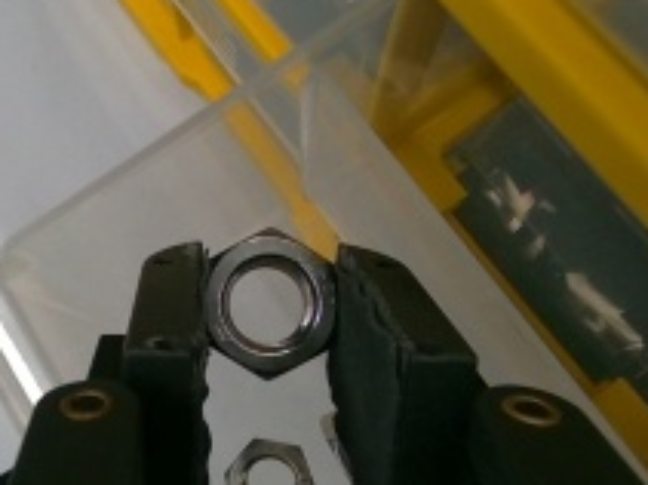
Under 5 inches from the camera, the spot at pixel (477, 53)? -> No.
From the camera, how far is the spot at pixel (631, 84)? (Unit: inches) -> 4.2
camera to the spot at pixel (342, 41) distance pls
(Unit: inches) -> 5.1
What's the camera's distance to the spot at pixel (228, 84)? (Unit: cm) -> 30.9
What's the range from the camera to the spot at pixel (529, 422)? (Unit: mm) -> 70
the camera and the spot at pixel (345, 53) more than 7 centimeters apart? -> Yes.
